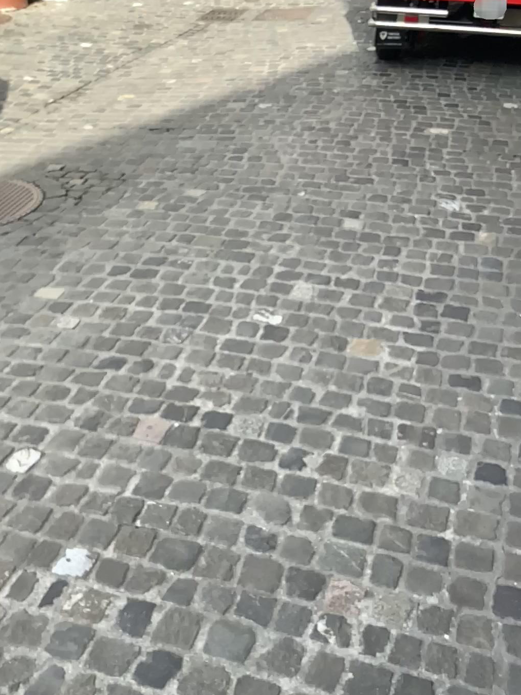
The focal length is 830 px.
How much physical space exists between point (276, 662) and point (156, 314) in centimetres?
154

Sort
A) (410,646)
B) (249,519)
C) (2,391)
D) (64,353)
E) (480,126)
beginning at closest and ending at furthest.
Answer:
(410,646)
(249,519)
(2,391)
(64,353)
(480,126)

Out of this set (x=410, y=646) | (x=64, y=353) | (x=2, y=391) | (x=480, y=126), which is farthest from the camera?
(x=480, y=126)

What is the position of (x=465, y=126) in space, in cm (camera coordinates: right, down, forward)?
(119, -129, 488)

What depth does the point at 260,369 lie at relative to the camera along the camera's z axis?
2.69 meters

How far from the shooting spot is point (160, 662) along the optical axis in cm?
172

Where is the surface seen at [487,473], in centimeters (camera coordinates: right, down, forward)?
(62, 34, 225)

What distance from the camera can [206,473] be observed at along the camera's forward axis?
2.24m

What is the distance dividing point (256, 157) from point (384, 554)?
286 cm

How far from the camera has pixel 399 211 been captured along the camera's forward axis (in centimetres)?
381

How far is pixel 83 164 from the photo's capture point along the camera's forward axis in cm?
445

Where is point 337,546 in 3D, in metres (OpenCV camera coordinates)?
(0.19, 0.49, 2.02)

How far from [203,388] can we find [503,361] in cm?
100

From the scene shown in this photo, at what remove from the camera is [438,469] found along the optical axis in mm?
2270

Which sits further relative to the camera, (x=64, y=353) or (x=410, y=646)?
(x=64, y=353)

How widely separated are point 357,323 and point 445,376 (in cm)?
43

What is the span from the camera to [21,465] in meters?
2.27

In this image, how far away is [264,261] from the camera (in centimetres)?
336

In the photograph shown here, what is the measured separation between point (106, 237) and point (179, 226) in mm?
324

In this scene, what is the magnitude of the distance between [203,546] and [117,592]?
0.24m

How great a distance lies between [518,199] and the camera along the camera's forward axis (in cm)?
395
